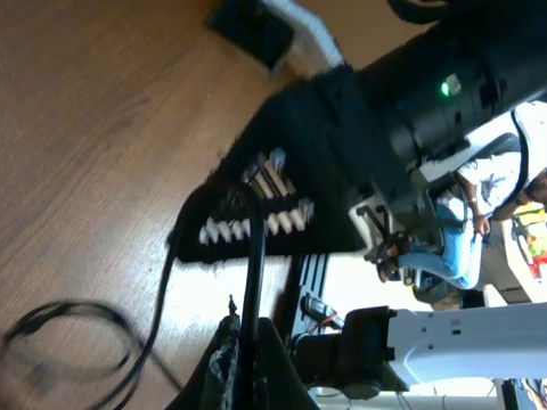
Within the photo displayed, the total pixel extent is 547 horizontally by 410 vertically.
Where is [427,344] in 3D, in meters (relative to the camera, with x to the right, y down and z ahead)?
(0.149, 0.135, 0.363)

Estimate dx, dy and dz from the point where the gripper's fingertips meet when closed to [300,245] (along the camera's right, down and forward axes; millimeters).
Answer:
(16, -18, 48)

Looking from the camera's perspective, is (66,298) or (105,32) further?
(105,32)

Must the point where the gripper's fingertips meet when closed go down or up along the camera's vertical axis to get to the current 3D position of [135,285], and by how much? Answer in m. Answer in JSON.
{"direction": "down", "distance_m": 0.048}

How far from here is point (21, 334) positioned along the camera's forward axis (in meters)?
0.283

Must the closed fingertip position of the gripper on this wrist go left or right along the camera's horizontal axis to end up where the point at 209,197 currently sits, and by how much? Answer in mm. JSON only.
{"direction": "left", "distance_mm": 20}

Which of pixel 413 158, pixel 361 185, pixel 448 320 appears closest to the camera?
pixel 361 185

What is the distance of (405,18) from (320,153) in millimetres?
99

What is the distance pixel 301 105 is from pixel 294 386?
0.097 m

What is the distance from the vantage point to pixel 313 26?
16.6 cm

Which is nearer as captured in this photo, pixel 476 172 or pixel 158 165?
pixel 158 165

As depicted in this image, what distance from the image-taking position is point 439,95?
16.6 centimetres

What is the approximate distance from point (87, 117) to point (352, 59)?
553 millimetres

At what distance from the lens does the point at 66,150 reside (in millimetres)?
357

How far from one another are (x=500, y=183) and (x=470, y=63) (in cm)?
254.4

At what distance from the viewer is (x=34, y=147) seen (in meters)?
0.335

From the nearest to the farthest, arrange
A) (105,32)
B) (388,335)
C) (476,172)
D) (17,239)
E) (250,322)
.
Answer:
(250,322) → (17,239) → (388,335) → (105,32) → (476,172)

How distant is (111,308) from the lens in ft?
1.131

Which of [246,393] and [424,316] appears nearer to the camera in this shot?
[246,393]

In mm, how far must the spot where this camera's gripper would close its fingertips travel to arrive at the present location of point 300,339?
419

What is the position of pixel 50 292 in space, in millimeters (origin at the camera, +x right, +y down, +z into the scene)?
(-193, 76, 309)

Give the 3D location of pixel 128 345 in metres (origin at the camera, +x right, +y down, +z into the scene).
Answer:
(-0.140, 0.135, 0.347)

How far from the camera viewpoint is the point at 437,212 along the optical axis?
8.205 ft

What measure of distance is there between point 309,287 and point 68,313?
0.338 meters

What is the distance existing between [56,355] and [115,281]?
8.2 cm

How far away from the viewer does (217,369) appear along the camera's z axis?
66mm

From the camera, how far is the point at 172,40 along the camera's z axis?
1.722 feet
